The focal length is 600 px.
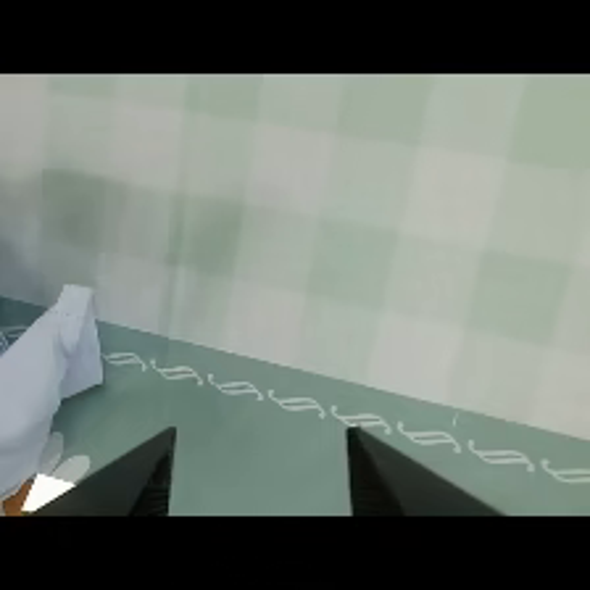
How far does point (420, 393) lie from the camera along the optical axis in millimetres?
312

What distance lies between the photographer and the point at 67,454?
37.9 centimetres

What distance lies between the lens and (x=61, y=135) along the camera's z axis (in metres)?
0.335

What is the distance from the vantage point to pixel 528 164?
27.5 centimetres

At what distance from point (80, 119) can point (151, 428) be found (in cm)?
17.9

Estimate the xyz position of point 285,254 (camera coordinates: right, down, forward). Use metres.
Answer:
(0.016, -0.039, 0.316)

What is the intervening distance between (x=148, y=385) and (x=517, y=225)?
0.215 m

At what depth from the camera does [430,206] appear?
0.955 feet

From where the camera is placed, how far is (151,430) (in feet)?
1.181

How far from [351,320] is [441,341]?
1.80 inches

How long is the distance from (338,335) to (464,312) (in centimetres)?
6.4

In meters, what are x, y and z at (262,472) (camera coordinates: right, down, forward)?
(0.004, 0.082, 0.344)

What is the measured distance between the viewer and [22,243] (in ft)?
1.173

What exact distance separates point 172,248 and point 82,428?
5.03 inches

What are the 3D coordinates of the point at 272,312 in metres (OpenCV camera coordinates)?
(0.009, -0.009, 0.324)

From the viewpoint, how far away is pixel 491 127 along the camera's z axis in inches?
10.87

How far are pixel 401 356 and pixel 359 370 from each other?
0.075 feet

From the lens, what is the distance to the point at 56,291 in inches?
14.10
